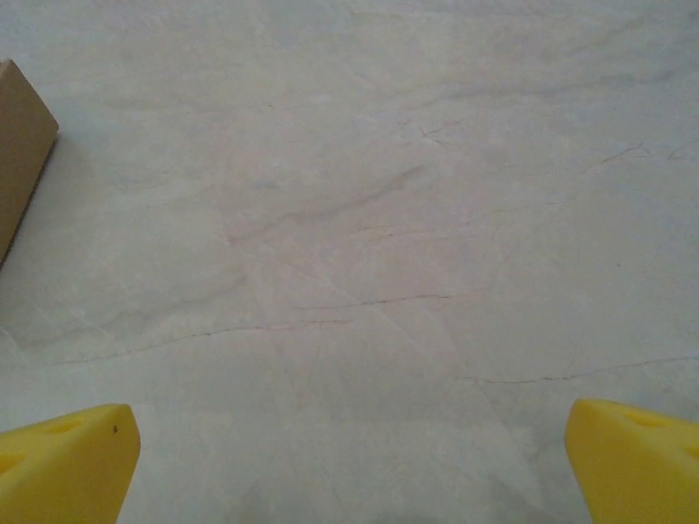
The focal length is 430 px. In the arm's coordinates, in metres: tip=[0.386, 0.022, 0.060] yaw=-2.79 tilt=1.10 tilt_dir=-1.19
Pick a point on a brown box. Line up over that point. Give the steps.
Brown box: at (27, 124)
Going straight down, the gripper lands at: (362, 471)
Gap right in the picture ≈ -0.165 m
Gap up in the picture ≈ 0.160 m
Picture right, in the arm's axes = (cos(yaw), sin(yaw)) = (cos(-2.79), sin(-2.79)) = (-0.939, -0.344)
Picture up, in the arm's axes = (-sin(yaw), cos(yaw)) = (0.344, -0.939)
Move = gap right × picture right + gap up × picture up = -0.165 × (-0.939, -0.344) + 0.160 × (0.344, -0.939) = (0.210, -0.093) m
New position = tip + move = (0.386, 0.022) + (0.210, -0.093) = (0.596, -0.071) m
Length of the move = √(0.210² + (-0.093)²) = 0.230 m
Lined up before moving (within 0.02 m)? 0.230 ≥ 0.02, so no
